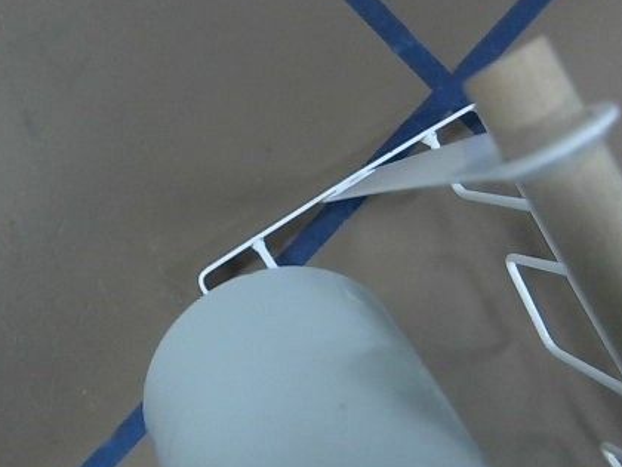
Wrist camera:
Input: Estimate the camera's range to the spot at column 76, row 181. (Unit: centimetres) Roughly is fine.
Output: Approximately 26 cm.
Input: Estimate the camera's range to the spot at column 613, row 393. (Unit: centimetres) Roughly is fine.
Output: Approximately 29 cm.
Input: Estimate the camera's range to the spot at column 34, row 411. (Unit: centimetres) Roughly is fine.
Output: Approximately 25 cm.
Input: Estimate the camera's range to the spot at column 357, row 417. (Unit: centimetres) Roughly is fine.
Output: Approximately 13 cm.
Input: Estimate the camera's range to the spot at column 99, row 43. (Unit: centimetres) Roughly is fine.
Output: Approximately 26 cm.
Input: Estimate the camera's range to the spot at column 335, row 445. (Unit: centimetres) Roughly is fine.
Output: Approximately 12 cm.
